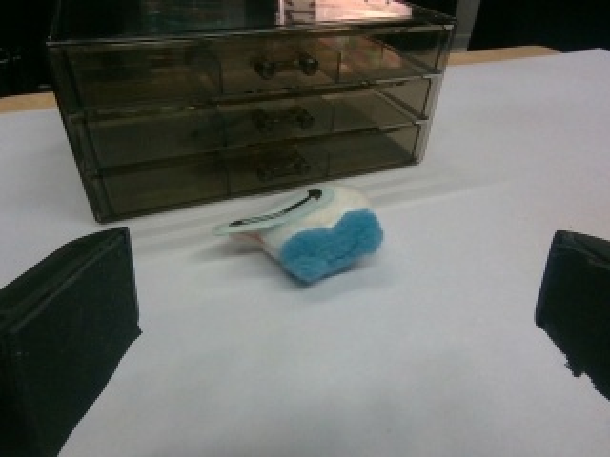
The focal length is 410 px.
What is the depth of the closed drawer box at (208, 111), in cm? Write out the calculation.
Real span ≈ 23.6 cm
Endpoints: (60, 111), (433, 111)
Apparent span = 433 - 60 = 373 px
Distance = focal length · real span / apparent span = 410 · 23.6 / 373 = 25.9 cm
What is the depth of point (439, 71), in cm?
27.7
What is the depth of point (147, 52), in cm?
20.4
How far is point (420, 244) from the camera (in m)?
0.249
